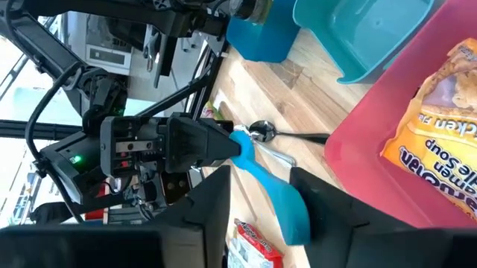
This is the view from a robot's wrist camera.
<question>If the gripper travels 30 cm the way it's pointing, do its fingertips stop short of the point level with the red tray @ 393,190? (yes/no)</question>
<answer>no</answer>
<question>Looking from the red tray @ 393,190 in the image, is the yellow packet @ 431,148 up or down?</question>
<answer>up</answer>
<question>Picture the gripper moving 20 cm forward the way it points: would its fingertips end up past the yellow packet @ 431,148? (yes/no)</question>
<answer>yes</answer>
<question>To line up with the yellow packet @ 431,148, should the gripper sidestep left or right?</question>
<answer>right</answer>
